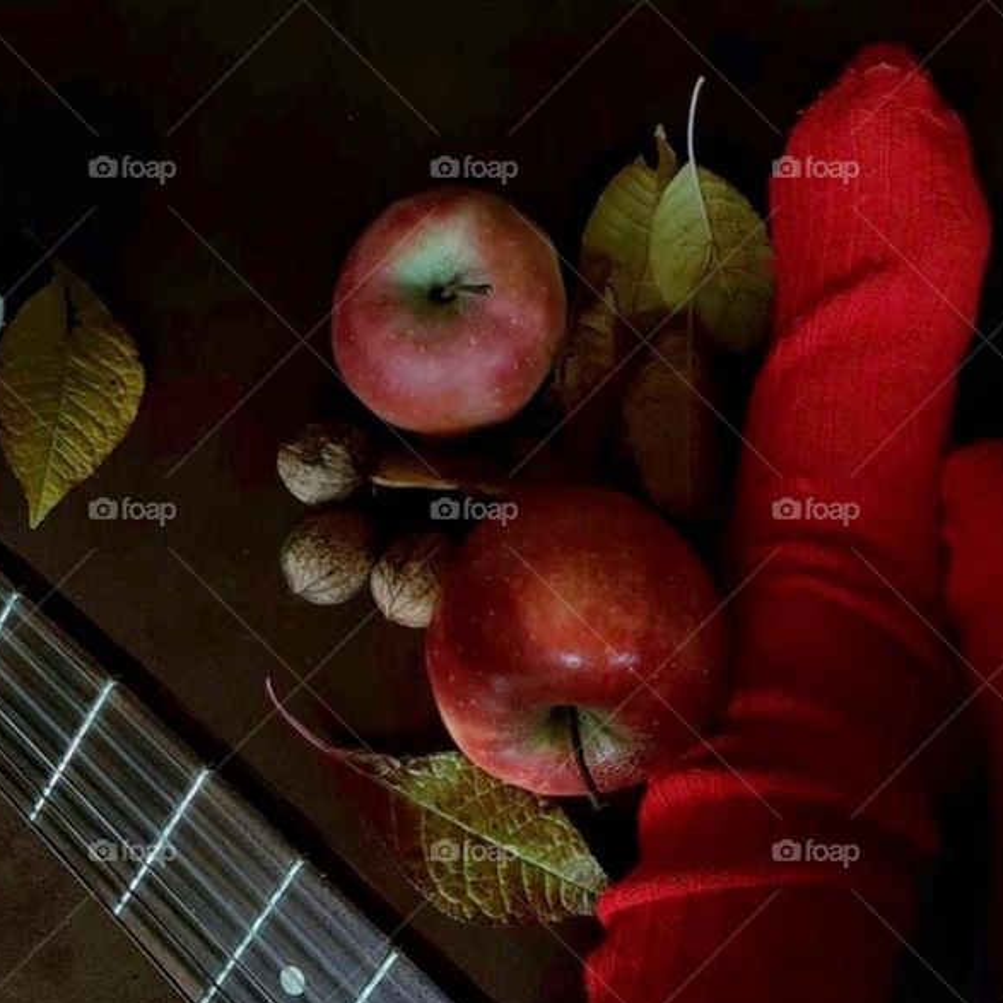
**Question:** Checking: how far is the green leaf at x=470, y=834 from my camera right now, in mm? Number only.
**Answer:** 635

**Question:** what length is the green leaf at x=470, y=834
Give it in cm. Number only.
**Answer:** 11.2

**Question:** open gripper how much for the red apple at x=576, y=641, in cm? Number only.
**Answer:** 7.9

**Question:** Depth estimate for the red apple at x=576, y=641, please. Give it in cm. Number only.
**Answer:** 56.9

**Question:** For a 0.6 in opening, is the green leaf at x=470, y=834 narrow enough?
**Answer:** no

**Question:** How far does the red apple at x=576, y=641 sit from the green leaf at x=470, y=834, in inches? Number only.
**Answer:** 3.6

